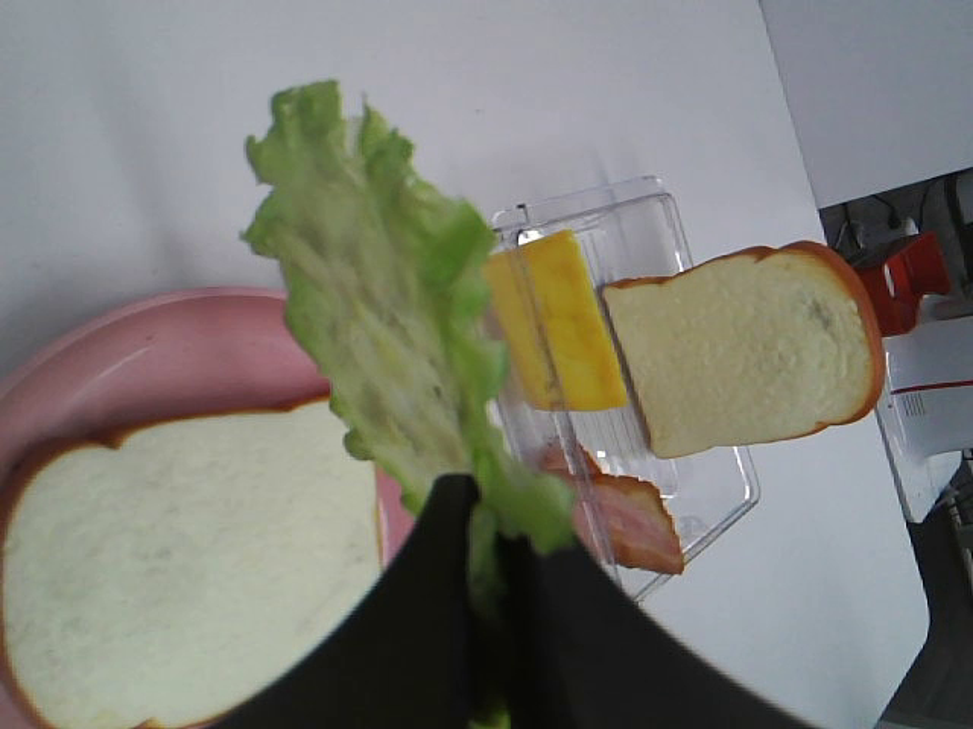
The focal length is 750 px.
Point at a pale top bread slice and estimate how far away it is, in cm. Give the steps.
Location: (751, 348)
Edge pixels: (726, 256), (773, 439)
Span in pixels = √((773 − 726)² + (439 − 256)²) = 189 px
Real span ≈ 10.0 cm
Distance from the camera = focal length × real span ÷ span in pixels = 750 × 10.0 ÷ 189 = 39.7 cm
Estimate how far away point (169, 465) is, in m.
0.254
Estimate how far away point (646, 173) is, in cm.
49.7
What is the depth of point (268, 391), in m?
0.299
